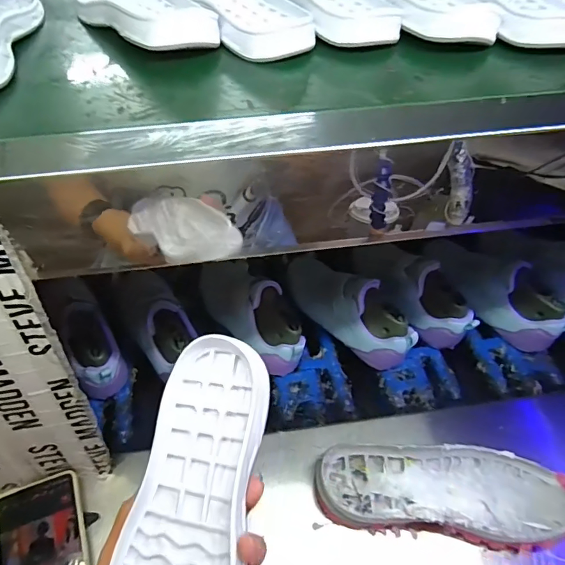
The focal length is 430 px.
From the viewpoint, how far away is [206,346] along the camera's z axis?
30.0cm

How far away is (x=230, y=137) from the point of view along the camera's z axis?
25.6 cm

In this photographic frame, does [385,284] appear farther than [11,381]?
Yes

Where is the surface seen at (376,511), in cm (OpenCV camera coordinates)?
(8.9, 22.1, 42.7)

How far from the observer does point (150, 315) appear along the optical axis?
0.515 m

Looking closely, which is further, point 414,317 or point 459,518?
point 414,317

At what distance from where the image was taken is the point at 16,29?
0.350m

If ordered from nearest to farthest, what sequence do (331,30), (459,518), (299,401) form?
1. (331,30)
2. (459,518)
3. (299,401)

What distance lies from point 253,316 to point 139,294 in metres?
0.171

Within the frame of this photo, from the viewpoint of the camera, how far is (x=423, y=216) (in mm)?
726

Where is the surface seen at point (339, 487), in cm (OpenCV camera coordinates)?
(5.6, 20.6, 44.2)

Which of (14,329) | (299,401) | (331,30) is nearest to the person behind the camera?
(14,329)

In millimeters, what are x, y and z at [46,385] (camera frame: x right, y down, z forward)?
(-193, 85, 336)

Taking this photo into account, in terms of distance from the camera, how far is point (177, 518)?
0.268 metres

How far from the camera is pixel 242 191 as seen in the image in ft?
2.119

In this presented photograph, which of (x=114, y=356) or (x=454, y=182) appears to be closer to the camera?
(x=114, y=356)

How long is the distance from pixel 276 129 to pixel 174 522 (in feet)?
0.834

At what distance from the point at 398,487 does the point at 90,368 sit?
1.195 ft

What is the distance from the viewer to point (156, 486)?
276 millimetres

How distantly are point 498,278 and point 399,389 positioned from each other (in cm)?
20.6

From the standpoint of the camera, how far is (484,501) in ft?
1.489

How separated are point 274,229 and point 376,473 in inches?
17.19

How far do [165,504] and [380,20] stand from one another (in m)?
0.402
